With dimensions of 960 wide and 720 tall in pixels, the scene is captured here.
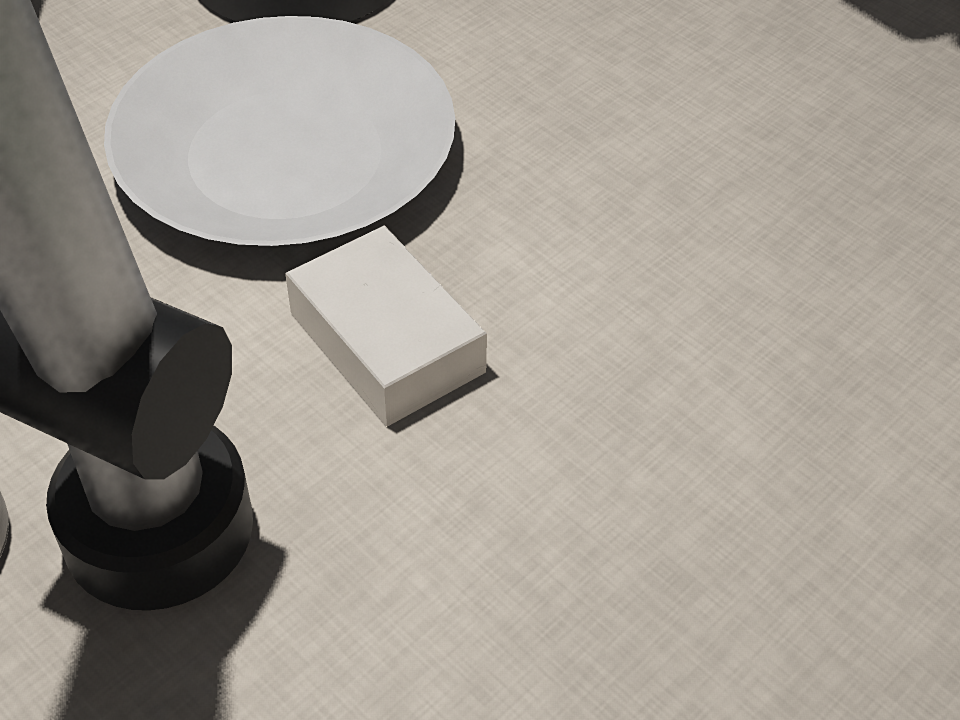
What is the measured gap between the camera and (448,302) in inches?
22.82

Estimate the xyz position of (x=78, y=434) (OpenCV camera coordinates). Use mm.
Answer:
(-129, 24, 439)

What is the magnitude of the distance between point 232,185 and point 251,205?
1.7 centimetres

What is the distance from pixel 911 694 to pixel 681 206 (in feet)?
0.856

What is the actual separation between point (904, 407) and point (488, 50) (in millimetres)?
299

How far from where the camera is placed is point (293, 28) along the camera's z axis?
71.1 cm

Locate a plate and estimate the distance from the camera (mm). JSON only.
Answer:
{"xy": [279, 130], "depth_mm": 684}

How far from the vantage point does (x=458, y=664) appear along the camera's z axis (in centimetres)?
50.2

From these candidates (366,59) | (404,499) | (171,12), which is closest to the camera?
(404,499)

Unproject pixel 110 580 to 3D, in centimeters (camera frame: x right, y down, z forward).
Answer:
(-13.4, 8.0, 49.5)

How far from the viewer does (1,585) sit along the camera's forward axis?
0.520 m

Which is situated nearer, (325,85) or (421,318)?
(421,318)

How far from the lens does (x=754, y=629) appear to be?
512mm

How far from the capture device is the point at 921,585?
0.525m

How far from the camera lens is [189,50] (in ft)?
2.288

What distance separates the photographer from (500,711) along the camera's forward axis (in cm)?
49.0

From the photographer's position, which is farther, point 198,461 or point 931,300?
point 931,300

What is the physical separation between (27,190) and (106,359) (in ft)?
0.257
